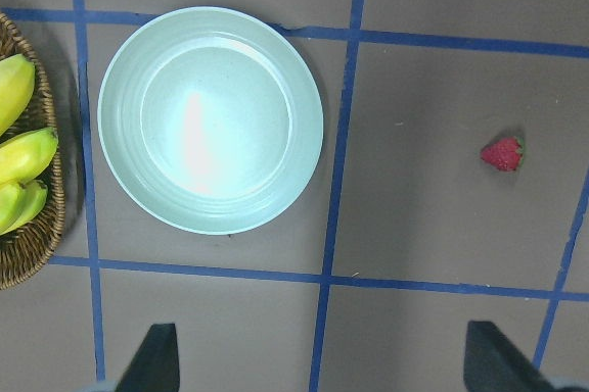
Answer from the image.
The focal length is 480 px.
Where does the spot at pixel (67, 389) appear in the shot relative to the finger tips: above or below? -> The spot at pixel (67, 389) appears below the finger tips in the shot.
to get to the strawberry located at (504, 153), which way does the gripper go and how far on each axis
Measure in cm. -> Move the gripper 17.3 cm to the right, 3.9 cm up and 27.6 cm forward.
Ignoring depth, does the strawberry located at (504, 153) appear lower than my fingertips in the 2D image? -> No.
